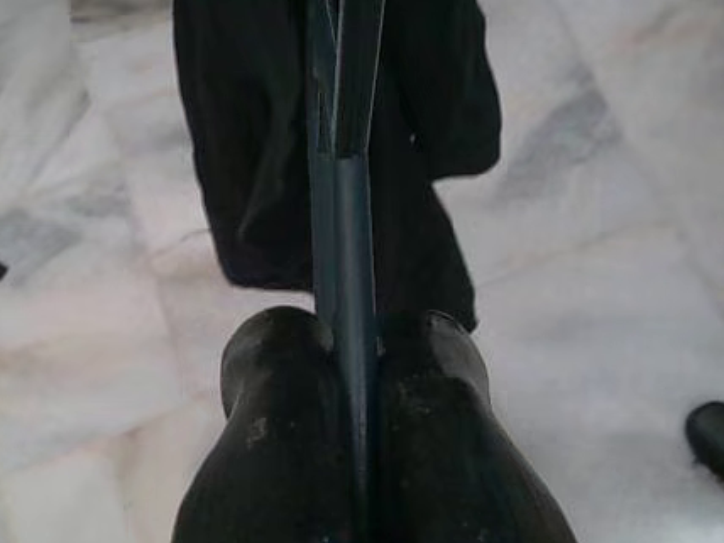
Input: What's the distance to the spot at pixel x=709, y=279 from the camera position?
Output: approx. 80.2 cm
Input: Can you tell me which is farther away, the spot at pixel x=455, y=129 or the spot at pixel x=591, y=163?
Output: the spot at pixel x=591, y=163
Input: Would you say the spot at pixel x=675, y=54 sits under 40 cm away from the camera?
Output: no
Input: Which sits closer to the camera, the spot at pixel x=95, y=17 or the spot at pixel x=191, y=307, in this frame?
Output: the spot at pixel x=191, y=307
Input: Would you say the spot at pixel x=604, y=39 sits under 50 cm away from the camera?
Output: no
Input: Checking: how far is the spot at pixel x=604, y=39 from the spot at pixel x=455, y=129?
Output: approx. 76.1 cm
